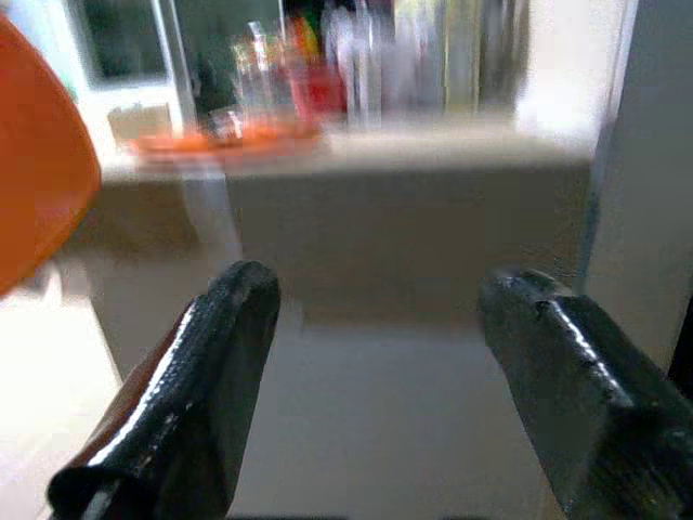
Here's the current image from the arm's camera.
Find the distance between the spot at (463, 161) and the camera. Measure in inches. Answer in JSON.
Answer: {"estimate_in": 14}
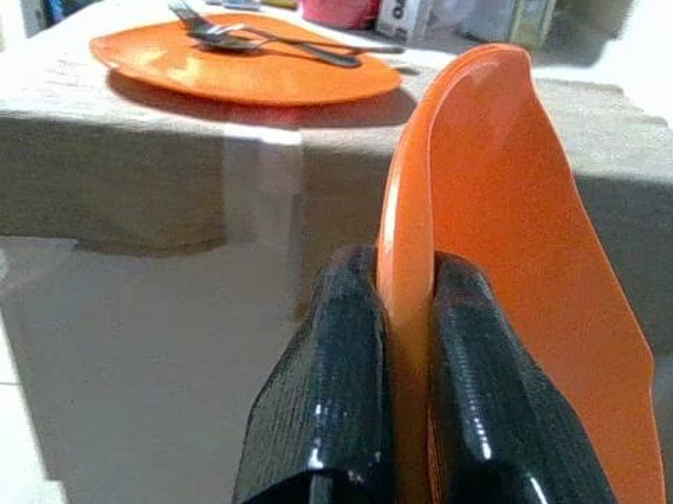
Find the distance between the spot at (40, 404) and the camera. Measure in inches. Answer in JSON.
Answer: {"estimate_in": 19}
